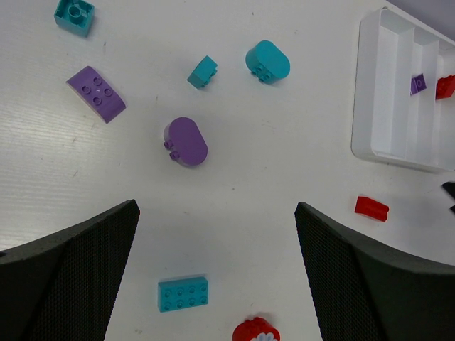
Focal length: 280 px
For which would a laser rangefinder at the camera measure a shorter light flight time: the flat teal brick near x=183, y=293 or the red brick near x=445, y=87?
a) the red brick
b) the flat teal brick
b

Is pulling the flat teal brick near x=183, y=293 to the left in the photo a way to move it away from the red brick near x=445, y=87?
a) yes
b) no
a

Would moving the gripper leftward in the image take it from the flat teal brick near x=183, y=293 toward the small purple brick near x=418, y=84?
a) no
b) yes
a

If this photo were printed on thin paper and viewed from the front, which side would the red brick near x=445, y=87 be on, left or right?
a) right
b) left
a

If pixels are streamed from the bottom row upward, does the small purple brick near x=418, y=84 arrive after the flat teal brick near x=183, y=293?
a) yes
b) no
a

